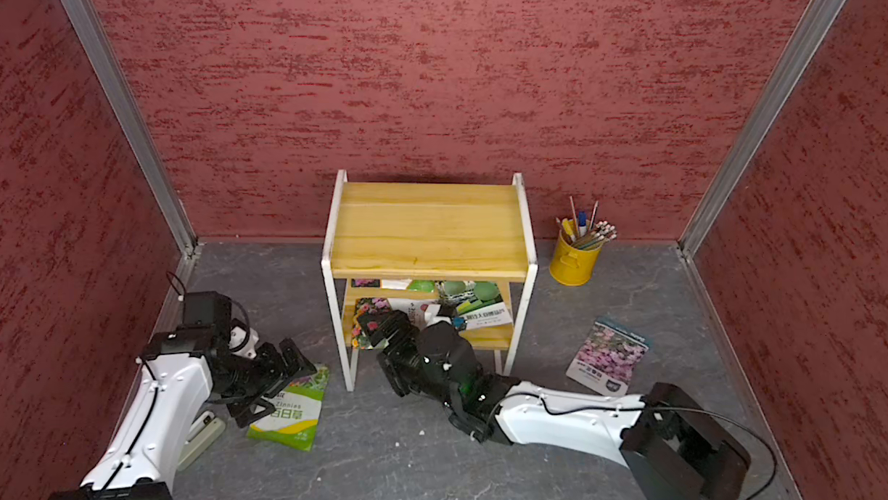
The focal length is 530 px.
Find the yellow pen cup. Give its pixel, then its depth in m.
(575, 259), 1.088 m
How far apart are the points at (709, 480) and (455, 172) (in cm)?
78.8
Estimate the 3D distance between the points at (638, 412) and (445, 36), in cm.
68.6
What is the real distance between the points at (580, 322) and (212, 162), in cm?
84.3
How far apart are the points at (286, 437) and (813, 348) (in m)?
0.915
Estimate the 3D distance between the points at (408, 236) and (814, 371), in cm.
72.9
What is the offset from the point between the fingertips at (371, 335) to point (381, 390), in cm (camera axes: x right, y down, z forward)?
0.8, 11.3, 13.0
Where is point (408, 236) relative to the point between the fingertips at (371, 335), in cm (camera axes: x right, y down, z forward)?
6.0, -15.4, -8.2
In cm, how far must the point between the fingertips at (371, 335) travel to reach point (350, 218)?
19.4
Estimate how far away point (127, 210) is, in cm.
102.1
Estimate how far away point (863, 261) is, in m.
0.793
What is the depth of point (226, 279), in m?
1.161
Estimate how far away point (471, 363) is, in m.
0.679
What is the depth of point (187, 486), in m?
0.874
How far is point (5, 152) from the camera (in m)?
0.720
